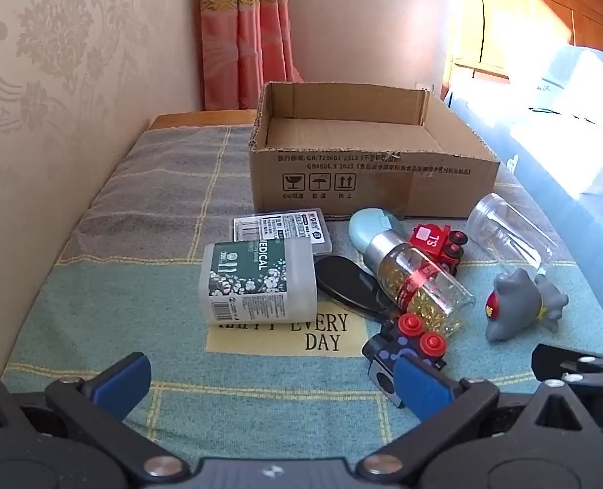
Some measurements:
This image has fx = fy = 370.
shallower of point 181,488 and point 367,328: Point 181,488
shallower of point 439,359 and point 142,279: Point 439,359
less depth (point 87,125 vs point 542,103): Point 87,125
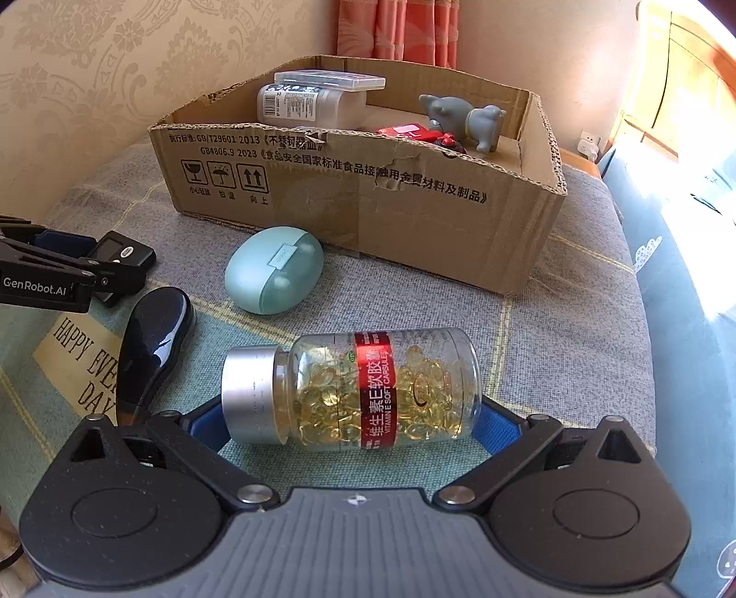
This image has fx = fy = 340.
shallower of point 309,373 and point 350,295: Point 309,373
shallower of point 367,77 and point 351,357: Point 351,357
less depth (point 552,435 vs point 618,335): Point 552,435
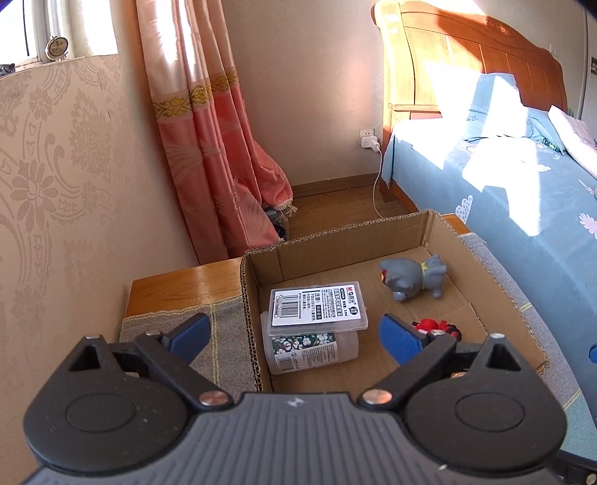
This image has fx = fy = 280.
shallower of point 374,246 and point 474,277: Point 474,277
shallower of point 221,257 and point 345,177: Point 221,257
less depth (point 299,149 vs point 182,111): Point 182,111
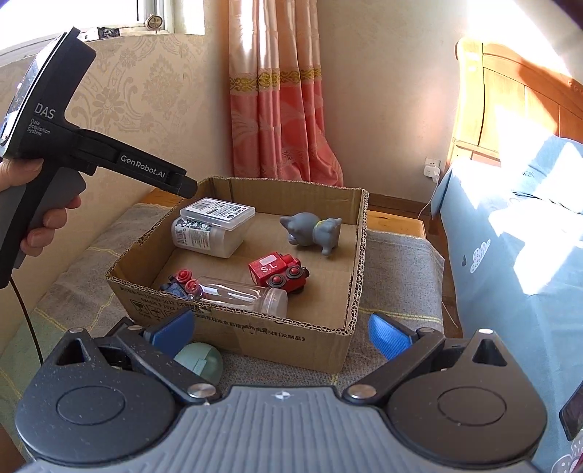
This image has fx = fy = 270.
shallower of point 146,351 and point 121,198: Point 146,351
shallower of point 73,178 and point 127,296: Point 73,178
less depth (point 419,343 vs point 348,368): Point 419,343
